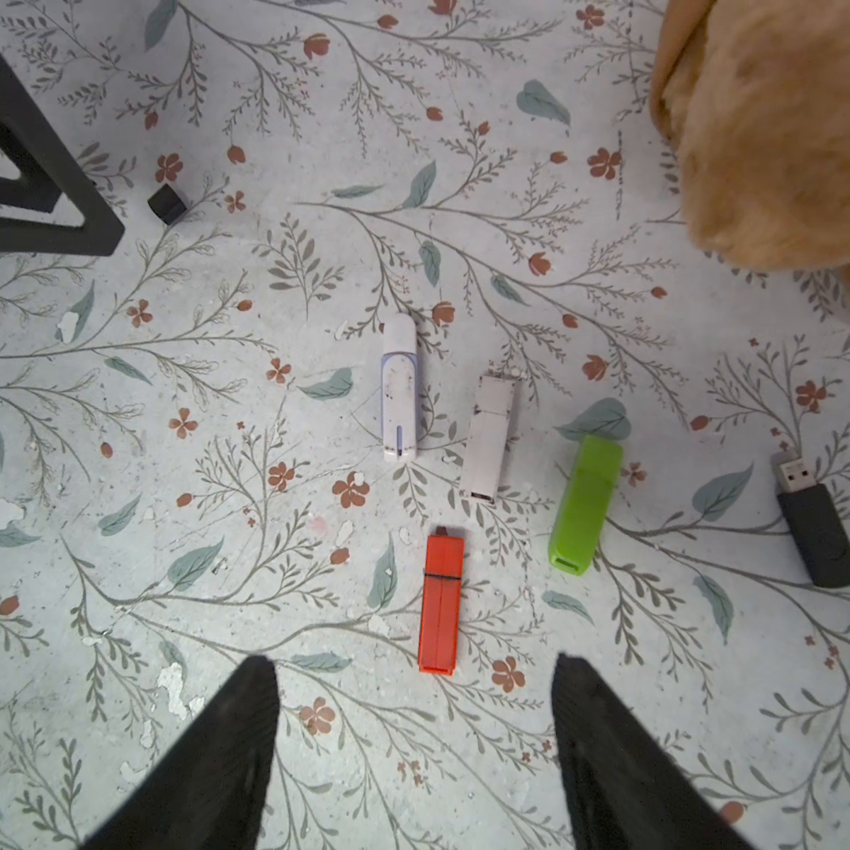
Prompt: is the robot hand on the right or left of the black usb drive seen at 819,530 in this shot?
Response: left

Prompt: If the robot picked up the red drive seen at 440,605, would it need to carry it left or right to reach the black usb drive seen at 819,530?
Response: right

Prompt: The green drive seen at 586,501 to the right of the gripper?
Response: yes

Prompt: State whether the white drive seen at 492,436 appears to the left or right of the gripper in the photo.
Response: right

